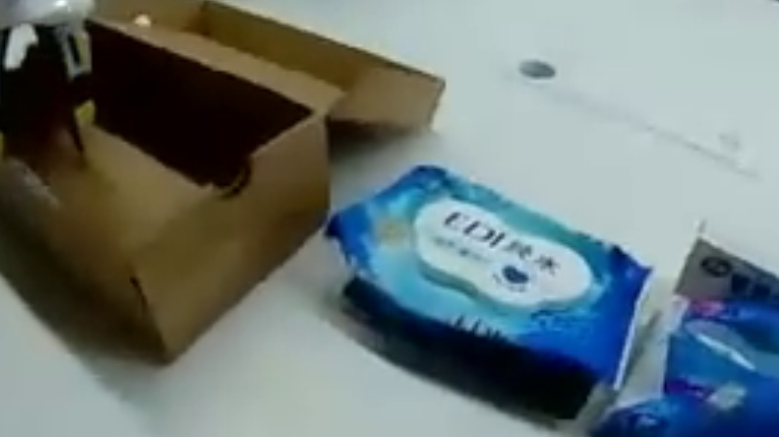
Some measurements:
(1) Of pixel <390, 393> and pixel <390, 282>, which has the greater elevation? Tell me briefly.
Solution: It's pixel <390, 282>.
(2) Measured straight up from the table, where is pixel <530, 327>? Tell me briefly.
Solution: Its height is 44 mm.
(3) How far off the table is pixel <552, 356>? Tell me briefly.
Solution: It's 42 mm up.
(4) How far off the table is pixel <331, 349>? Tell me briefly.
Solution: It's 0 mm up.
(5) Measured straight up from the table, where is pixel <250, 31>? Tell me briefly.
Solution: It's 35 mm up.
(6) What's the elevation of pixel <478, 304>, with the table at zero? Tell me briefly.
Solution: Its height is 41 mm.
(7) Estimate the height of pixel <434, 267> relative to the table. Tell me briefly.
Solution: It's 45 mm up.
